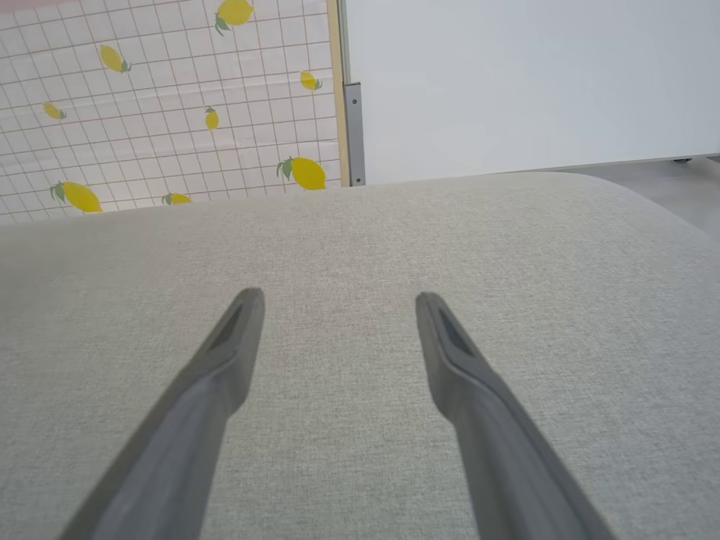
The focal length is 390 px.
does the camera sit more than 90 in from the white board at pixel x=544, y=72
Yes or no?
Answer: No.
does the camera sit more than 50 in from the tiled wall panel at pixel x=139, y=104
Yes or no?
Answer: No.
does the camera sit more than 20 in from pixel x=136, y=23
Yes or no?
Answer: Yes.
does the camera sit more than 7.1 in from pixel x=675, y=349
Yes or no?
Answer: Yes.
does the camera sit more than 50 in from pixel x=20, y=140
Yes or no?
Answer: No.
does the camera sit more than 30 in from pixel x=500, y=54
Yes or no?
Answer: Yes.
